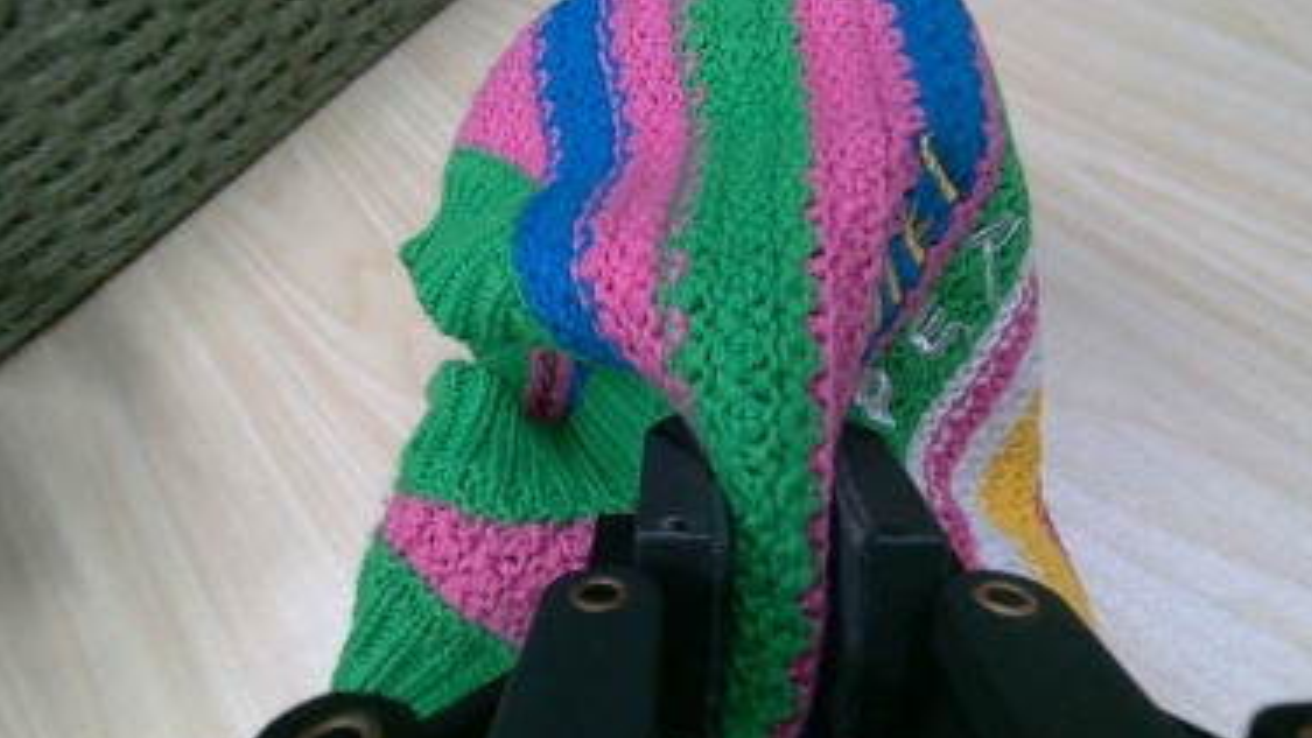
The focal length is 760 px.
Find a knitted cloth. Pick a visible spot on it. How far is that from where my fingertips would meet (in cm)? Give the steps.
Where the fingertips would meet: at (740, 474), depth ~ 11.2 cm
Knitted cloth: at (722, 250), depth ~ 8.5 cm
Ahead = object depth - fingertip depth = 8.5 - 11.2 = -2.7 cm
Right of the fingertips ~ -0.4 cm
Down from the fingertips ~ -2.7 cm
Distance = sqrt(ahead**2 + right**2 + down**2) = sqrt((-2.7)**2 + (-0.4)**2 + (-2.7)**2) = 3.8 cm
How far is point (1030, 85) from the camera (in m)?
0.225
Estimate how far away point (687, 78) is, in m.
0.105
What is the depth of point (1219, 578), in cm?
16.5
